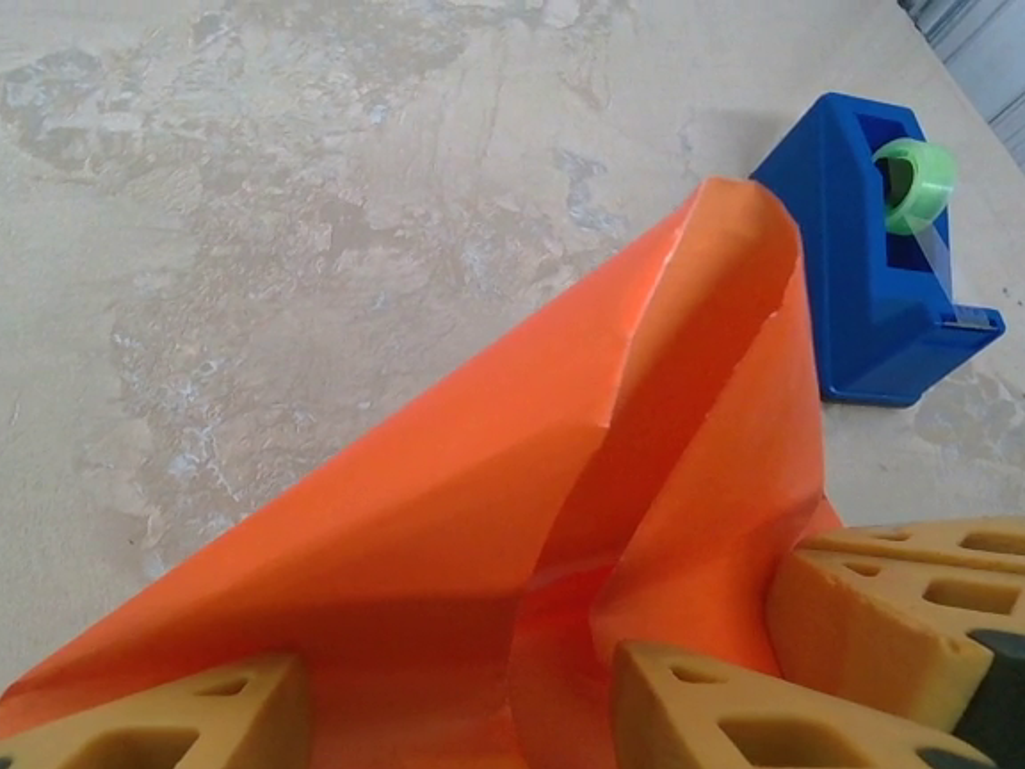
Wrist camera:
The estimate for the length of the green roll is 4.3 centimetres.
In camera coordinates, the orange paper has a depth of 8.4 centimetres.
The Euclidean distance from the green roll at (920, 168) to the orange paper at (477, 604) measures 36.3 centimetres.
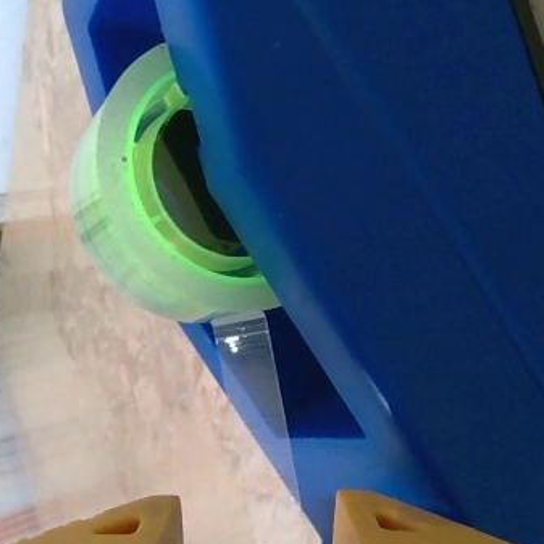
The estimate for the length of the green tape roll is 3.7 centimetres.
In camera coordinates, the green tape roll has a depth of 9.4 centimetres.
